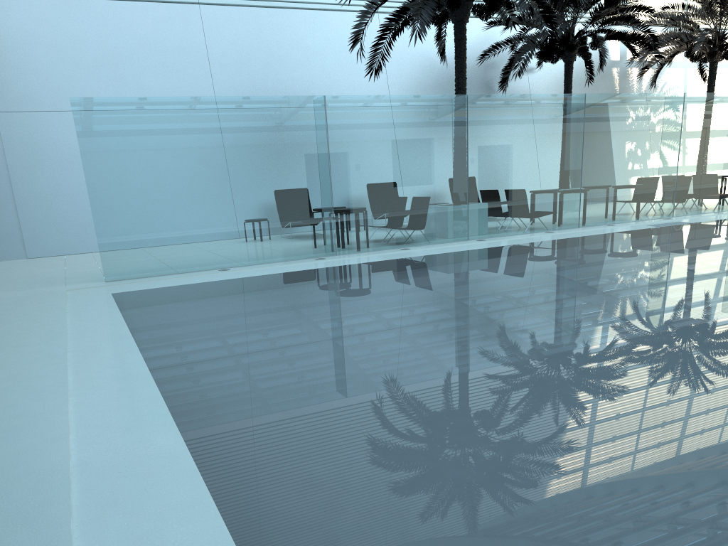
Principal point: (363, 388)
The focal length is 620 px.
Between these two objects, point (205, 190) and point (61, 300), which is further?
point (205, 190)

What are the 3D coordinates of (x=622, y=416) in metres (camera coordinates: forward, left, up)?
(3.46, -1.44, -0.16)

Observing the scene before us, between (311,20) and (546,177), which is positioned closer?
(546,177)

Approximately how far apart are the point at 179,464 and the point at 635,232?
11695 millimetres

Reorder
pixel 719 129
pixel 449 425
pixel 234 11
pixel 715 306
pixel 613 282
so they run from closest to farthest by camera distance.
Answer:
1. pixel 449 425
2. pixel 715 306
3. pixel 613 282
4. pixel 719 129
5. pixel 234 11

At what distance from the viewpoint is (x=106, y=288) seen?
920 centimetres

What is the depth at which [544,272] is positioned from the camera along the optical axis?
8305 mm

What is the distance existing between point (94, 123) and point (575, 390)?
8.37m

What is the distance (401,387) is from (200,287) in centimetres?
560

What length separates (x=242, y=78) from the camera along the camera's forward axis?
52.8 ft

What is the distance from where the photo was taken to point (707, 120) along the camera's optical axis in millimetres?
14104

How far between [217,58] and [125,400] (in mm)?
14519

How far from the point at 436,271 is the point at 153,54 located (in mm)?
10909

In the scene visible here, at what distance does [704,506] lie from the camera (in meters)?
2.51

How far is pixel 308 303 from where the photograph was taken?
23.7 ft

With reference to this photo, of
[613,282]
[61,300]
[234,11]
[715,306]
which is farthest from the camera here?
[234,11]

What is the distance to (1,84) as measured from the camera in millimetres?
13974

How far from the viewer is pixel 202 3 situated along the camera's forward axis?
15621mm

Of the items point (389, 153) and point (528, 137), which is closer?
point (389, 153)

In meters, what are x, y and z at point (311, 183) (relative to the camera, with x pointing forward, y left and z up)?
(10.67, 0.91, 3.53)

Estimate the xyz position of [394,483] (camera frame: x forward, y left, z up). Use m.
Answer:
(2.87, -0.14, -0.44)

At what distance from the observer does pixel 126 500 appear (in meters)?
2.83

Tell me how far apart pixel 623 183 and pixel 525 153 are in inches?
109
